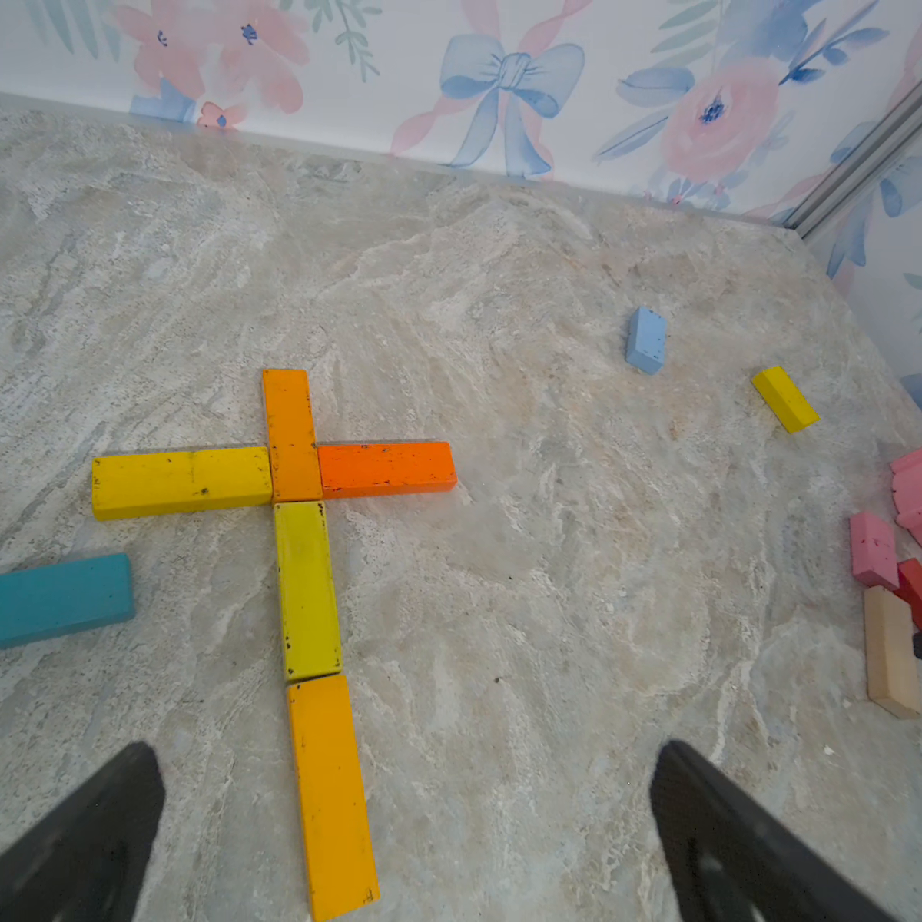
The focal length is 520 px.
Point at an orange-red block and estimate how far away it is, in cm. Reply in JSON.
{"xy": [384, 469], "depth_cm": 32.1}
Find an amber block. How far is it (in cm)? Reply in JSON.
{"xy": [331, 794], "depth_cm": 23.7}
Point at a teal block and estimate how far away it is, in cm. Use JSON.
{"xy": [54, 598], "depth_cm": 23.8}
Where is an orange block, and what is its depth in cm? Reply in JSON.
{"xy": [290, 436], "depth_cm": 31.1}
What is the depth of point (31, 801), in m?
0.216
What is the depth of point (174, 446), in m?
0.302
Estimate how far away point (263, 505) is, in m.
0.302
